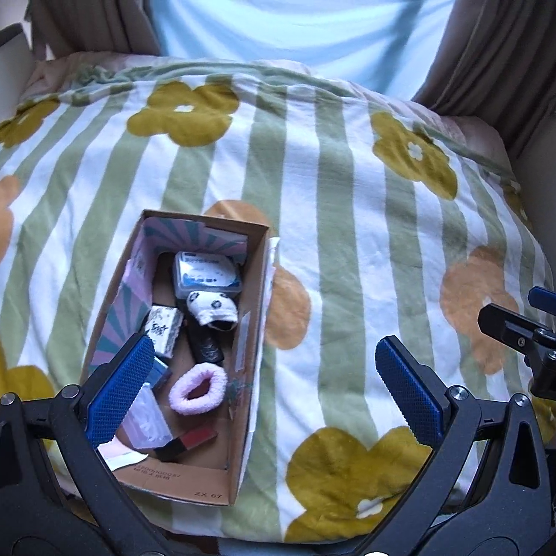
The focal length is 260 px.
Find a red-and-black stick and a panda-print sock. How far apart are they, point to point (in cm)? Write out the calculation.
Red-and-black stick: pixel (191, 443), depth ≈ 27.6 cm
Panda-print sock: pixel (211, 309), depth ≈ 33.3 cm
Gap in the image plane ≈ 17.5 cm
Depth gap = 33.3 - 27.6 = 5.7 cm
Total distance = √(gap in the image plane² + depth gap²) = √(17.5² + 5.7²) = 18.4 cm
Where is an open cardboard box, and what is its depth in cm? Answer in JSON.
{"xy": [255, 300], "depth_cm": 31.3}
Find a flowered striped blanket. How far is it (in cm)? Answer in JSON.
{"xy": [351, 214], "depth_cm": 49.4}
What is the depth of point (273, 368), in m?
0.37
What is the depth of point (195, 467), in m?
0.27
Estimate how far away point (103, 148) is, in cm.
49.1
